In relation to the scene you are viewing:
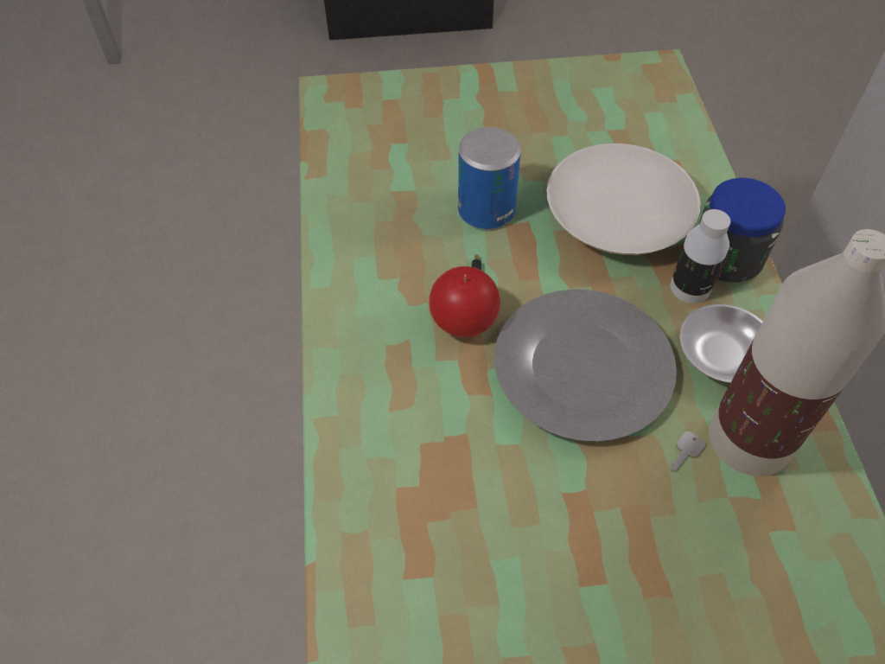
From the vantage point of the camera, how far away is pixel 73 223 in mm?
2179

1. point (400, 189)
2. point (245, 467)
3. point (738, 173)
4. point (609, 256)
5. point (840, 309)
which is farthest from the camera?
point (738, 173)

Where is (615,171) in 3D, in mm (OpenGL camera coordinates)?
(229, 212, -1097)

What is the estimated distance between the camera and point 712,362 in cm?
93.3

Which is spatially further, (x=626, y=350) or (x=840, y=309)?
(x=626, y=350)

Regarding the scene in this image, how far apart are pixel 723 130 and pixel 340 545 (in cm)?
196.2

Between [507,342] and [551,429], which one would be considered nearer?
[551,429]

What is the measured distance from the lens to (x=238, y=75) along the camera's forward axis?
8.286 feet

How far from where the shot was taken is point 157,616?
62.60 inches

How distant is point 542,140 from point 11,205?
5.495ft

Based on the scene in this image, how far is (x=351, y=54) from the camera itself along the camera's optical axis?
2.580 metres

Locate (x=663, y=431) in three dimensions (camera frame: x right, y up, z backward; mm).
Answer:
(236, -107, -888)

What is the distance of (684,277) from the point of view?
96.1 centimetres

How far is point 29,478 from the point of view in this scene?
5.769 feet

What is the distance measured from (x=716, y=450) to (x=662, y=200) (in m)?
0.357

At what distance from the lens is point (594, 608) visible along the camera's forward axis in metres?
0.781

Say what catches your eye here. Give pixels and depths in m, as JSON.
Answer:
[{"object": "key", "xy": [688, 448], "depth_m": 0.873}, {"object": "plate", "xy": [585, 365], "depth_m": 0.932}]

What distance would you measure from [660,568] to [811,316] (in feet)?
0.946
